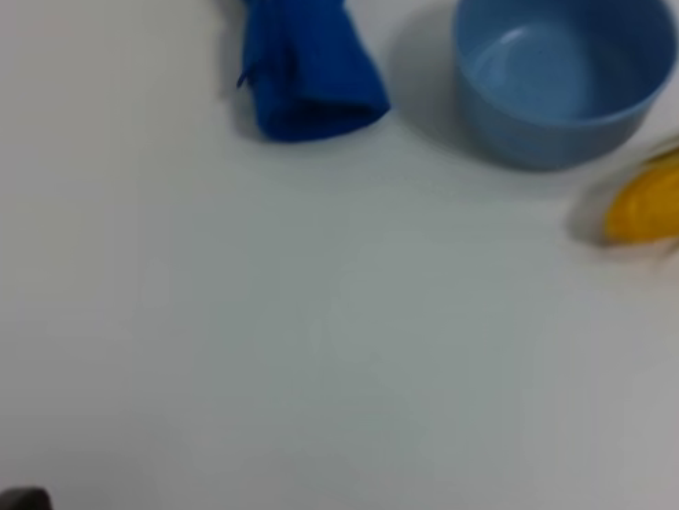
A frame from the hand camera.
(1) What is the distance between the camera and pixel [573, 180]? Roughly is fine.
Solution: 0.44m
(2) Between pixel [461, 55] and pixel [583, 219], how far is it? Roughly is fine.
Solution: 0.11m
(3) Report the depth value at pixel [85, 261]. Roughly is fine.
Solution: 0.43m
